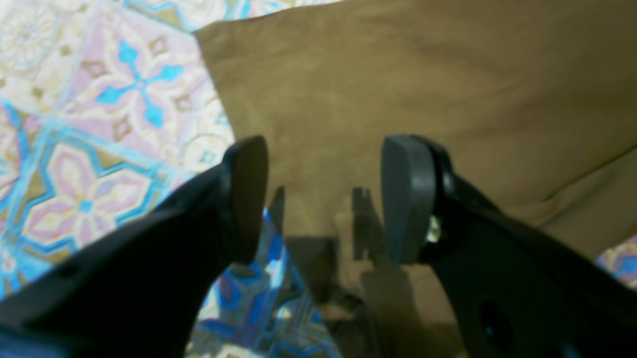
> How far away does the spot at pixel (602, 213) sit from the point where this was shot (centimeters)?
20.8 cm.
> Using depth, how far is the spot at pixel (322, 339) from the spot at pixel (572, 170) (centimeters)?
21.9 cm.
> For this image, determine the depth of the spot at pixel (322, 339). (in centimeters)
20.2 cm.
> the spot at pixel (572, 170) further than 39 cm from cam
No.
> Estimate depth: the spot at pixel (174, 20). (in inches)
8.6 in.
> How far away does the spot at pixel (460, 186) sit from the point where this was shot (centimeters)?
8.1 cm.
